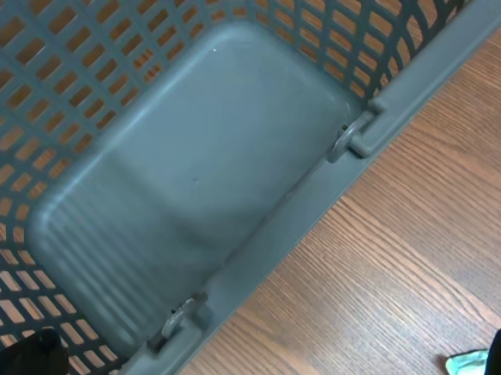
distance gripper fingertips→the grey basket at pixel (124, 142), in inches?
15.9 inches

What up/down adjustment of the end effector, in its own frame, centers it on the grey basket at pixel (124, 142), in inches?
down 1.9 inches

